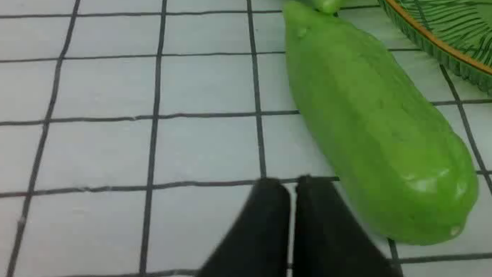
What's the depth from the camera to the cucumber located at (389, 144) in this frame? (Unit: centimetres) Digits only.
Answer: 23.2
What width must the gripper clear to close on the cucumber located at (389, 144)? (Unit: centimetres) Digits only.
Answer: 4.5
